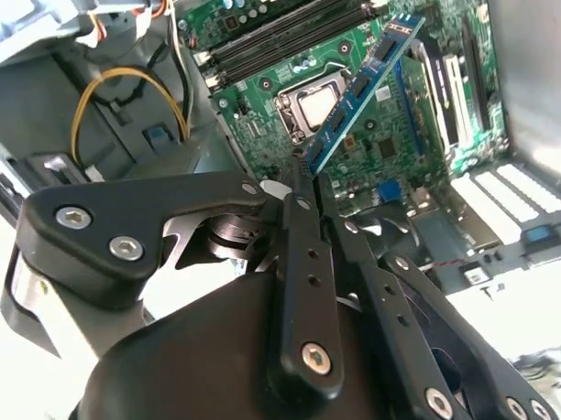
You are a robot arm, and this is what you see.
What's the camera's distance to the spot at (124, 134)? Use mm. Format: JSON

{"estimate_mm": 359}

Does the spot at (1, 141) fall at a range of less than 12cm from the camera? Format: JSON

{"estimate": false}

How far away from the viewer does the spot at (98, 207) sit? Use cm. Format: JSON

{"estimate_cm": 8.0}

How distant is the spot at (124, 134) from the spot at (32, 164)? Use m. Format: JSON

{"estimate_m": 0.155}

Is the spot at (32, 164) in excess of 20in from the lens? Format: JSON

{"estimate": false}

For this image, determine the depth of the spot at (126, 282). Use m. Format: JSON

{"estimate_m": 0.070}

